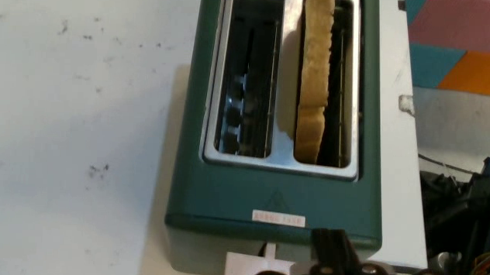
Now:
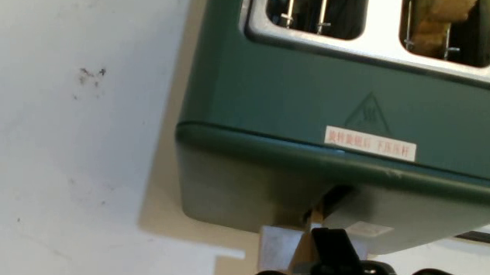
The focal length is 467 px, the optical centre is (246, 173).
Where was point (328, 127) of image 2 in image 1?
[253, 210]
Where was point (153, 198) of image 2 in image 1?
[149, 259]
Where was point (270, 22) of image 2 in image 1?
[217, 152]
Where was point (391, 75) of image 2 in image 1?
[289, 177]
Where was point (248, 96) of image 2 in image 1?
[207, 196]
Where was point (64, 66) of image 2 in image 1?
[77, 165]
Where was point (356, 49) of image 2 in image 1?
[268, 163]
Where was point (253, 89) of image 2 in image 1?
[210, 191]
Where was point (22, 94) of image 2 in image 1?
[46, 189]
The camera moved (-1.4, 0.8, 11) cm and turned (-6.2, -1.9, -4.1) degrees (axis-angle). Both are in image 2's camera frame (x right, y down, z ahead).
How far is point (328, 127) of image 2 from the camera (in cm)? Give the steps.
In image 1: (253, 210)
Lens distortion: small
With the camera's turn undone = (253, 210) rotated by (6.2, 1.9, 4.1) degrees = (268, 160)
Disparity in x = 268 − 328 = -60 px
Pixels from centre = 268 − 246 = 22 px
Depth = (focal length × move right − pixels from centre × move ahead) ÷ disparity = (467 × (-1.4) − 22 × 11) ÷ (-60) = (-653.8 − 242) ÷ (-60) = -895.8 ÷ (-60) = 14.9 cm
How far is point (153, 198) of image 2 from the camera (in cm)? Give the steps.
In image 1: (149, 259)
Lens distortion: small
With the camera's turn undone = (149, 259) rotated by (6.2, 1.9, 4.1) degrees = (162, 201)
Disparity in x = 162 − 153 = 9 px, too small to triangulate
Depth ≈ 30.2 cm
